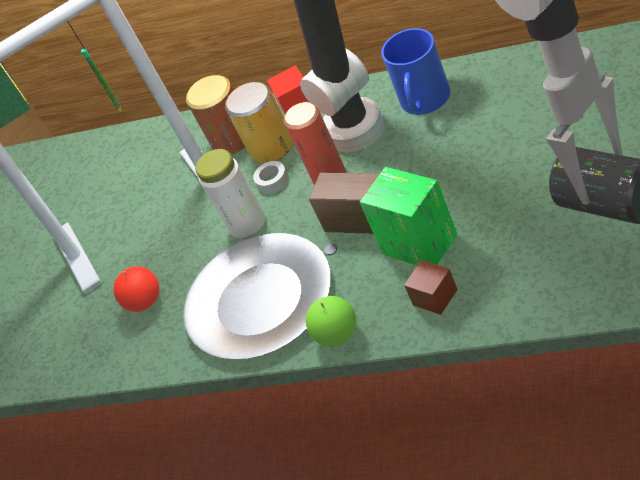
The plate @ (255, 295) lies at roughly 1.63 m from the camera.
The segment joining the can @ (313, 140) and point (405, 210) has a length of 0.23 m.
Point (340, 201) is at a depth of 1.60 m.
